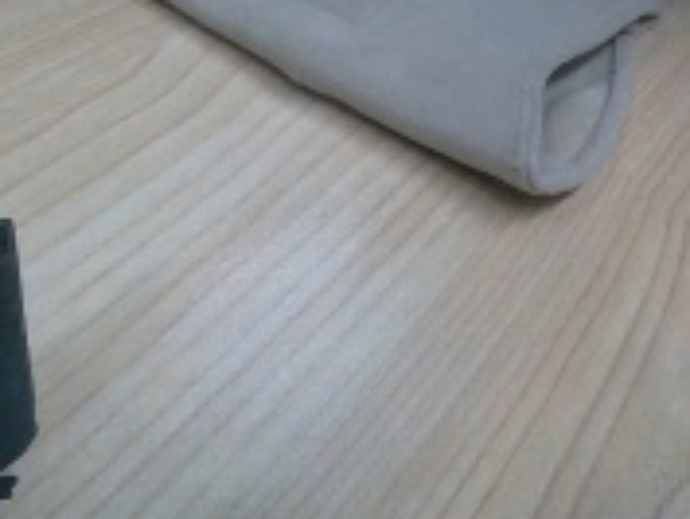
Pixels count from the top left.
Seen from the camera, of the point at (x=306, y=17) and the point at (x=146, y=325) the further one is the point at (x=306, y=17).
The scene depth at the point at (x=282, y=446) is 13.0 cm.
Seen from the camera, the open cuff near (x=582, y=115) lies at a depth of 18.7 cm.
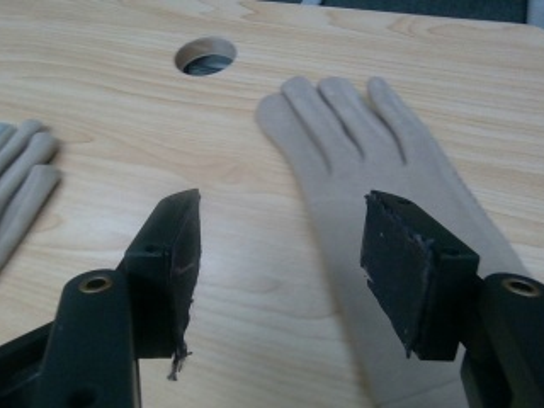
Seen from the camera, of the point at (x=436, y=130) and the point at (x=471, y=381) the further one is the point at (x=436, y=130).
The scene depth at the point at (x=483, y=65) is 26.7 cm.
Seen from the camera, the point at (x=291, y=245) lies at a depth of 19.6 cm.
